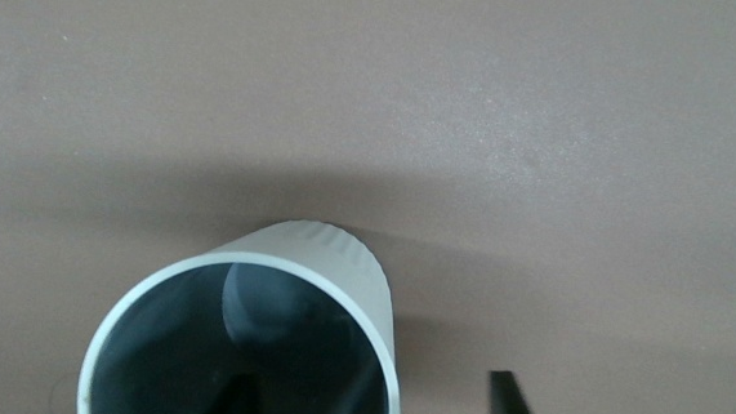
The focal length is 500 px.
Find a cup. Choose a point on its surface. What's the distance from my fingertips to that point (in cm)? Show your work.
Where the fingertips would meet: pixel (373, 390), depth ≈ 16.4 cm
Cup: pixel (288, 303), depth ≈ 21.8 cm
Ahead = object depth − fingertip depth = 21.8 − 16.4 = 5.4 cm
Right of the fingertips ≈ -4.1 cm
Down from the fingertips ≈ -1.8 cm
Straight-line distance = √(ahead² + right² + down²) = √(5.4² + (-4.1)² + (-1.8)²) = 7.0 cm
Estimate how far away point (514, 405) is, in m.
0.13
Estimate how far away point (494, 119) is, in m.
0.21
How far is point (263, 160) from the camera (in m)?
0.21
